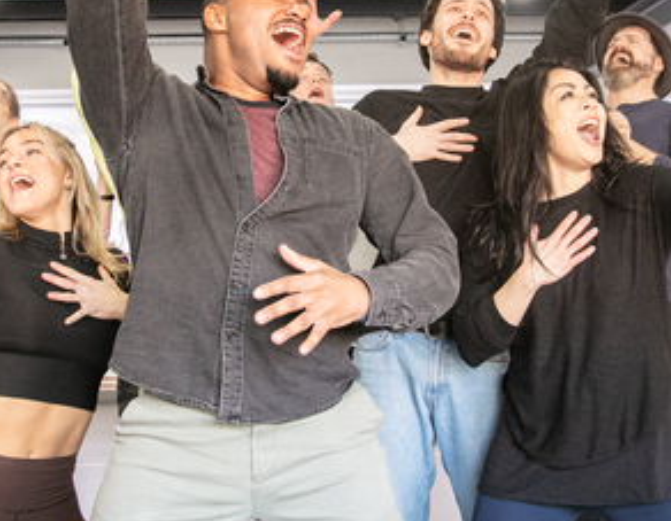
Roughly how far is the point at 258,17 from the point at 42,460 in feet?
3.31

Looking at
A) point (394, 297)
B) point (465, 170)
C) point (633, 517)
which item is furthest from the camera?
point (465, 170)

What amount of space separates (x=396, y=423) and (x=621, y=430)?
47 cm

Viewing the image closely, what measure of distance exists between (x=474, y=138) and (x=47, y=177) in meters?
0.98

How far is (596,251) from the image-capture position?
1927 mm

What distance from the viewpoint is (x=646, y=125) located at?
266 centimetres

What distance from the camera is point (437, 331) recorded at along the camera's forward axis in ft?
6.94

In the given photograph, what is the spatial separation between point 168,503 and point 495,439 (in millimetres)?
843

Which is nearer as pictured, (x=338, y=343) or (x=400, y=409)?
(x=338, y=343)

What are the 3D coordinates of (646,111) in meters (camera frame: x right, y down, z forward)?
(0.88, -0.43, 2.68)

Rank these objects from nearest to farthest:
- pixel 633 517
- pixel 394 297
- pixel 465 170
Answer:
pixel 394 297 → pixel 633 517 → pixel 465 170

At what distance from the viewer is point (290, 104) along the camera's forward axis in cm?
153

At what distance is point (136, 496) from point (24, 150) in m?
1.01

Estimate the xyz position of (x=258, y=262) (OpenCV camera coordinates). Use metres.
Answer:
(-0.12, 0.00, 1.39)

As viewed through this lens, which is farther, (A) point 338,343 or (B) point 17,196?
(B) point 17,196

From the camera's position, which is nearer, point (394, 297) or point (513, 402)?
point (394, 297)

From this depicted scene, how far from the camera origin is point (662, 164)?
2.13 metres

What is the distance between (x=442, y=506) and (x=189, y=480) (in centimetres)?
356

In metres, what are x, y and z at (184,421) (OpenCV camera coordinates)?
(-0.23, 0.24, 1.38)

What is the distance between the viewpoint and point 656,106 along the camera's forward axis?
106 inches

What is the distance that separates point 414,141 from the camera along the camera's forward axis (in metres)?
2.07

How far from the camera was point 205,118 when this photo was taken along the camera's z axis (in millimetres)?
1457

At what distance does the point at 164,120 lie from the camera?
1.40 m
